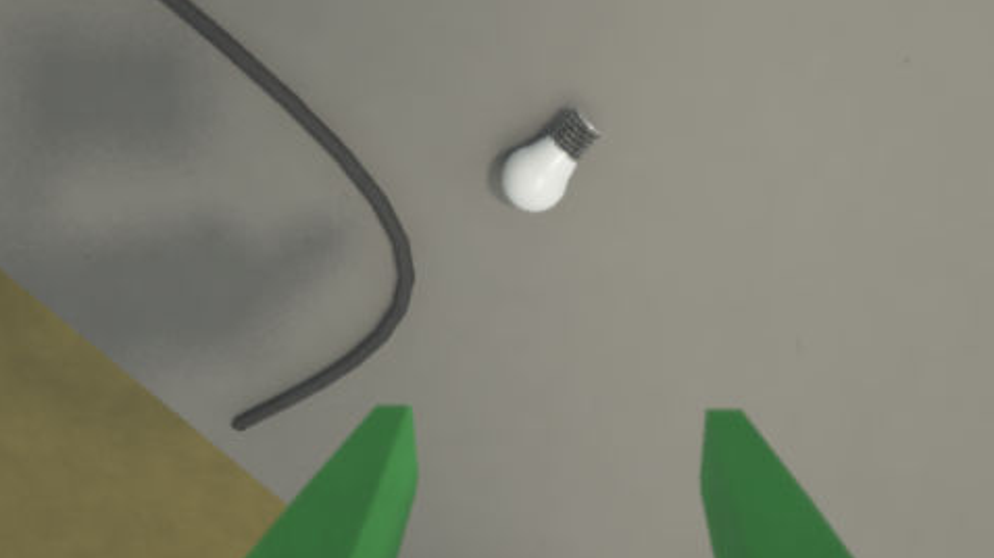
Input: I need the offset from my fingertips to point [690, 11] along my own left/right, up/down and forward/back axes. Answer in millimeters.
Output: right 40 mm, up 33 mm and forward 208 mm
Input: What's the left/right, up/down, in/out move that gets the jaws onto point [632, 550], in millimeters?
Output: right 29 mm, down 206 mm and forward 204 mm
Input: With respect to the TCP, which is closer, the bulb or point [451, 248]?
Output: the bulb
